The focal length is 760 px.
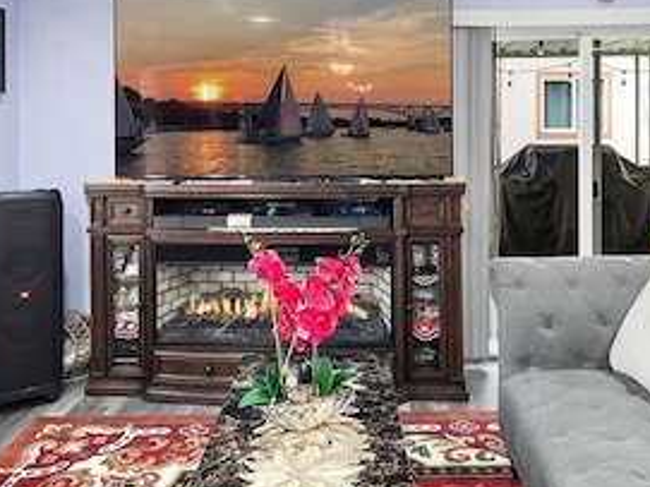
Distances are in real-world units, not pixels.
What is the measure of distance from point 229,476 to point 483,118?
2972mm

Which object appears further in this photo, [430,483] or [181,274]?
[181,274]

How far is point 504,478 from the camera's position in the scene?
2.87 meters

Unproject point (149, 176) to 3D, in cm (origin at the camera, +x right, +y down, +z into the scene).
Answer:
(-94, -36, 414)

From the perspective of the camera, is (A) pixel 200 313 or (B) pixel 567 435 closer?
(B) pixel 567 435

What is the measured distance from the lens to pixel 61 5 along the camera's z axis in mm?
4331

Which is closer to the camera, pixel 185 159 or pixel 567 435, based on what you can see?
pixel 567 435

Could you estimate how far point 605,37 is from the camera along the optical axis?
14.0ft

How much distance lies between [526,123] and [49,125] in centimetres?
279

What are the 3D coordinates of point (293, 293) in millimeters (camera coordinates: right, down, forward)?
(-83, 138, 2121)

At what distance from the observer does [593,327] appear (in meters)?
2.68

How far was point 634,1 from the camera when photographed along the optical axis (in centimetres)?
417

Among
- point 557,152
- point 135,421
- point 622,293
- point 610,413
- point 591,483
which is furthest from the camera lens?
point 557,152

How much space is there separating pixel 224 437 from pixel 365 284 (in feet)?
6.85

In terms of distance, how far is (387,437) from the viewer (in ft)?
6.57

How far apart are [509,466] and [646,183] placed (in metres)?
2.28

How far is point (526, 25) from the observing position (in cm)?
420

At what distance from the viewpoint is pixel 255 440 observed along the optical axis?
2005 mm

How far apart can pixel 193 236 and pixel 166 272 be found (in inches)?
11.4

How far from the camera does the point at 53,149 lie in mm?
4419

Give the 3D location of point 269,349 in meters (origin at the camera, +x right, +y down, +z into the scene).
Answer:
(-0.27, 0.53, 3.90)

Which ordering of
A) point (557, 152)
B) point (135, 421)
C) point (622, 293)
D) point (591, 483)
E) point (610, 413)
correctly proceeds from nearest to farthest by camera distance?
1. point (591, 483)
2. point (610, 413)
3. point (622, 293)
4. point (135, 421)
5. point (557, 152)

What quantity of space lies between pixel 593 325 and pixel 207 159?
2.23 m
